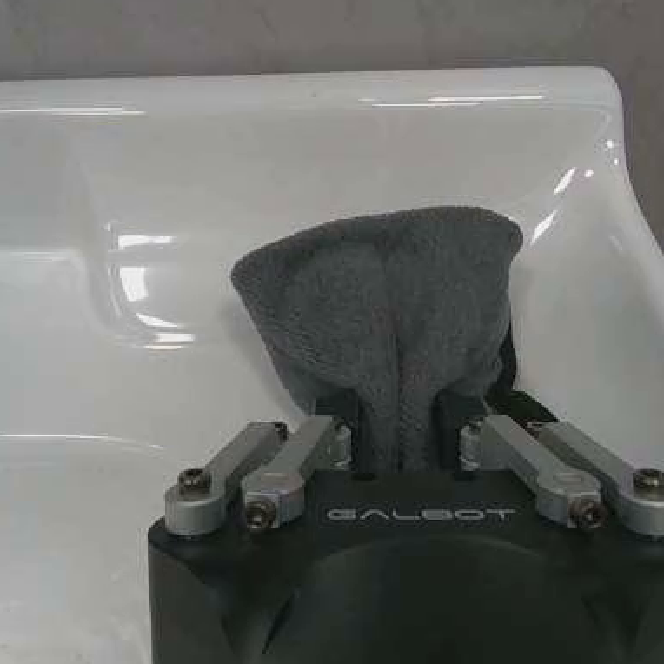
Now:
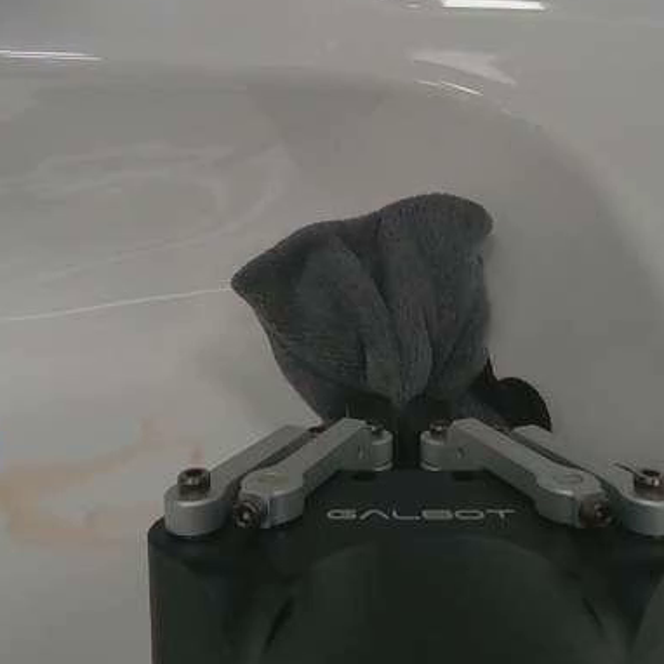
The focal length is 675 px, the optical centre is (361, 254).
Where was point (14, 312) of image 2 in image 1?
out of view
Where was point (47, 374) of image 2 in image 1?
out of view
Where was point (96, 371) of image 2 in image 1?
out of view
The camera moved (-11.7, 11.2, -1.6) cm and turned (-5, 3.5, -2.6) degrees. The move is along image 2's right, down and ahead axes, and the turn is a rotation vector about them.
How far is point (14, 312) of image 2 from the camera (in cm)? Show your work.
Match in image 1: out of view, so can't triangulate
Depth ≈ 27.5 cm
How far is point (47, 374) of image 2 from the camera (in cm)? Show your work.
Match in image 1: out of view, so can't triangulate
Depth ≈ 27.3 cm
